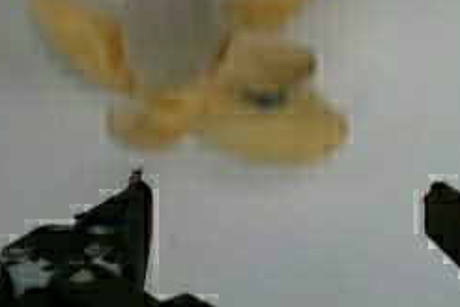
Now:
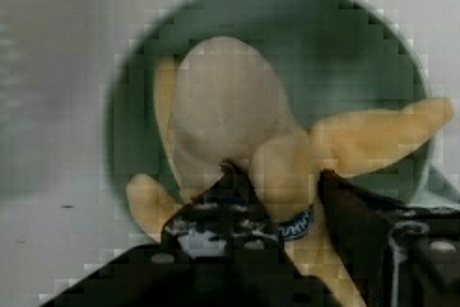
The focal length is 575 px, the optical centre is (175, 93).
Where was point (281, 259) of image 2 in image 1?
on the gripper
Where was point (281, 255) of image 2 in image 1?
on the gripper
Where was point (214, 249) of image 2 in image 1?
on the gripper
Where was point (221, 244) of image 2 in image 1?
on the gripper
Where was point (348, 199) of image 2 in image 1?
on the gripper
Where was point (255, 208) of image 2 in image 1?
on the gripper
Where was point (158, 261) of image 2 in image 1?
on the gripper
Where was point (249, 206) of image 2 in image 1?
on the gripper
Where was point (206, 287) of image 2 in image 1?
on the gripper
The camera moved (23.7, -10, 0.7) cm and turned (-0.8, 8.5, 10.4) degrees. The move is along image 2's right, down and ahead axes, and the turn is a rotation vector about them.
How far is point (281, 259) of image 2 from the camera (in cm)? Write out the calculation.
Match in image 1: it moves with the camera, so can't triangulate
Depth by eye: about 10.8 cm
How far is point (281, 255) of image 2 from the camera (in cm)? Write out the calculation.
Match in image 1: it moves with the camera, so can't triangulate
Depth by eye: about 11.0 cm
